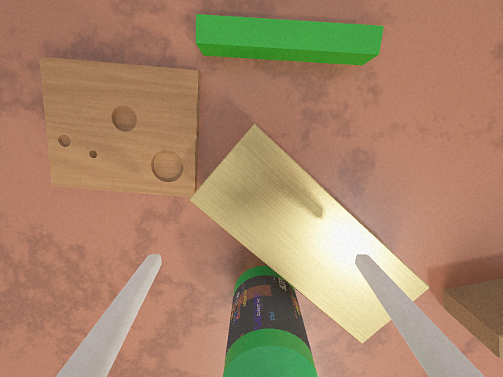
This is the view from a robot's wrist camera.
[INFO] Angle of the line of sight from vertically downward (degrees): 12
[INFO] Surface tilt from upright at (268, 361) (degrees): 32
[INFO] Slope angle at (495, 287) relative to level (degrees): 90
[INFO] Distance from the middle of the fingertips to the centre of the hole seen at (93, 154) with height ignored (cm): 13.9
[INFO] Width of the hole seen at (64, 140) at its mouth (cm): 0.9
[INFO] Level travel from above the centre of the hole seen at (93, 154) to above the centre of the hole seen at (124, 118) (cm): 3.8
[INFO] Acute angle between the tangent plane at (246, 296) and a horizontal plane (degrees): 90
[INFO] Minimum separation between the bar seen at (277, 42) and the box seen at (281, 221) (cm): 4.9
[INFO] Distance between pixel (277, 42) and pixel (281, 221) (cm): 11.7
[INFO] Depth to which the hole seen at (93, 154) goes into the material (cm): 0.5
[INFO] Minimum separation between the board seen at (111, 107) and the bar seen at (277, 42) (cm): 1.2
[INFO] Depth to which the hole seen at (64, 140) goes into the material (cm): 0.4
